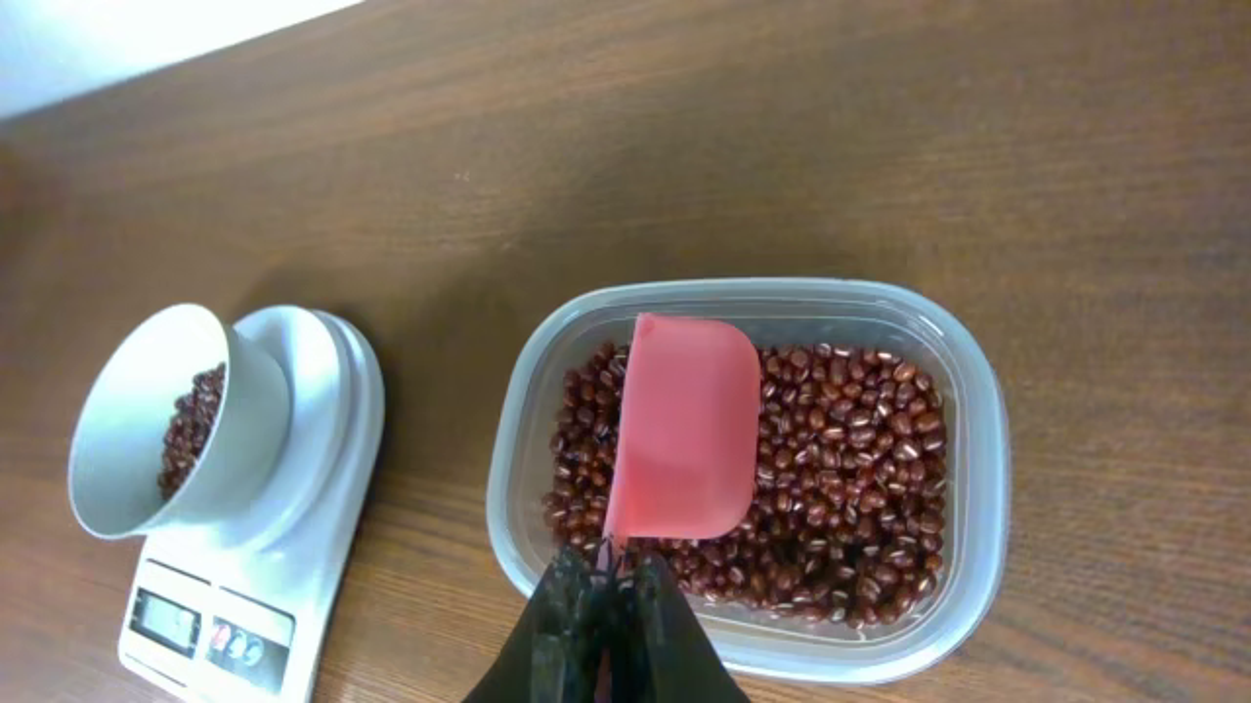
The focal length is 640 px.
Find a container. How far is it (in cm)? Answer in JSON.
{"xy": [792, 311], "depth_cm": 21.0}
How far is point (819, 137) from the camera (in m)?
0.307
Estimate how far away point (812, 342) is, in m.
0.221
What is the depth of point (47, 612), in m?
0.437
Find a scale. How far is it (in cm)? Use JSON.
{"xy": [237, 578], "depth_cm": 33.7}
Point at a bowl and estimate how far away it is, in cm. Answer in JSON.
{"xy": [180, 342], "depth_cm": 35.2}
